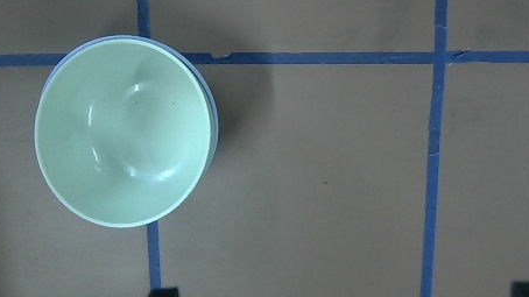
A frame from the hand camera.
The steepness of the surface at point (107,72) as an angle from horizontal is 54 degrees.
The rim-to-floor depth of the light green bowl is 6 cm.
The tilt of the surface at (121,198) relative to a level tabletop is 71 degrees.
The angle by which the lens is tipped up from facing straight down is 17 degrees.
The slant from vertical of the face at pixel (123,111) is 79 degrees.
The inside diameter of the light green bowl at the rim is 13 cm.
